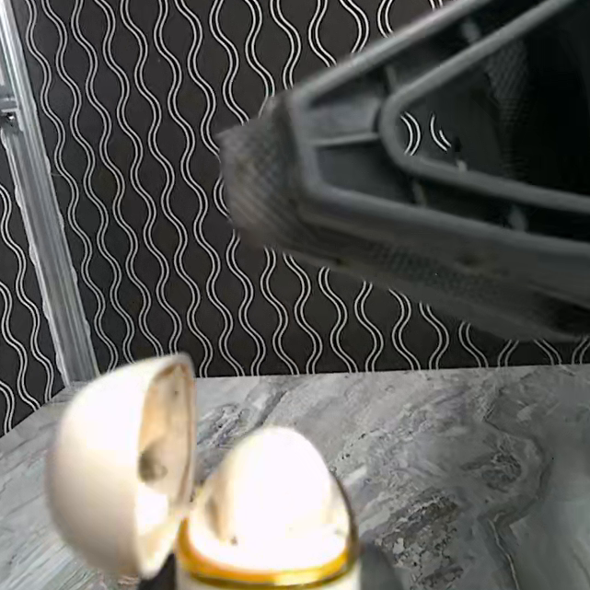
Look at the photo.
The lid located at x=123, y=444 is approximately 1.9cm in width.
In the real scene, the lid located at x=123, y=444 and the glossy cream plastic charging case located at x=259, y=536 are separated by 1.8cm, point to point.
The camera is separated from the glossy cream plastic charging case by 7.0cm.
